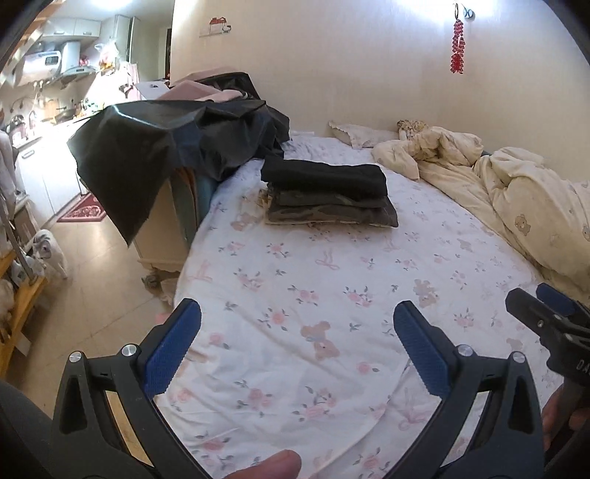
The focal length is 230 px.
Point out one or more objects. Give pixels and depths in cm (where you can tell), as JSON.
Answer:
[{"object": "floral sheet", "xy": [332, 295], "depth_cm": 38.1}, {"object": "black cloth", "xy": [155, 147], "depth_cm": 37.8}, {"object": "cream duvet", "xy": [516, 192]}]

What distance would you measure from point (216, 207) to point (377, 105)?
1.59 meters

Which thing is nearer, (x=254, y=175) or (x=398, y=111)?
(x=254, y=175)

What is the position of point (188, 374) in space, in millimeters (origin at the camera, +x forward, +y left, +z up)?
(224, 133, -170)

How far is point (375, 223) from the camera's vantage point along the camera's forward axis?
537mm

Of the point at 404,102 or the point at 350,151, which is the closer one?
the point at 350,151

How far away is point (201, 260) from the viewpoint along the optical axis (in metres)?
0.41

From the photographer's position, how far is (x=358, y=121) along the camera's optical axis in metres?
1.54

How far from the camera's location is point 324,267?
17.26 inches

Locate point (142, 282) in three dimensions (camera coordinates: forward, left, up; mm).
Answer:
(933, 760, -218)

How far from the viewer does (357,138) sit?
1.33 meters

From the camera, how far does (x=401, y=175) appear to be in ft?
3.15

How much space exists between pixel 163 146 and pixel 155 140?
1.56 inches

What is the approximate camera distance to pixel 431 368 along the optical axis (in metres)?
0.06

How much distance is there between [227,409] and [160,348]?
0.678ft

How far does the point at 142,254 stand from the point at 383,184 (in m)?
0.96

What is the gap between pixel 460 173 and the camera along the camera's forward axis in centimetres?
83.8
